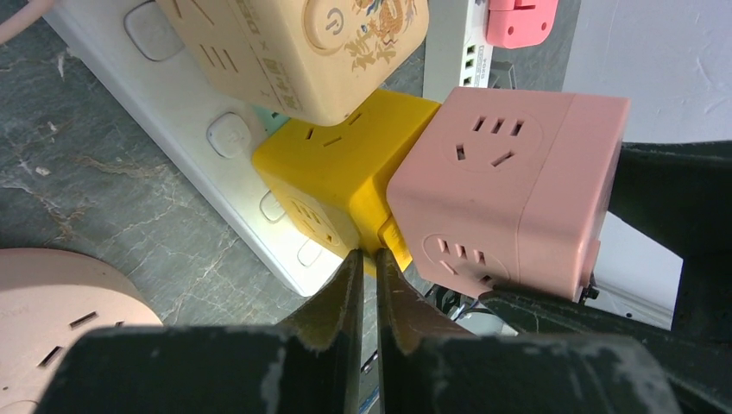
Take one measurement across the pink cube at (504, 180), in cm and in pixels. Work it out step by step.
Physical size ≈ 6.6 cm
Endpoints: (495, 281), (513, 91)
Apparent size = √((513 − 495)² + (281 − 91)²) = 191 px
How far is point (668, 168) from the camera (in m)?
0.129
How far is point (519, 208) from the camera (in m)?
0.100
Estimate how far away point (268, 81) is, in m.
0.099
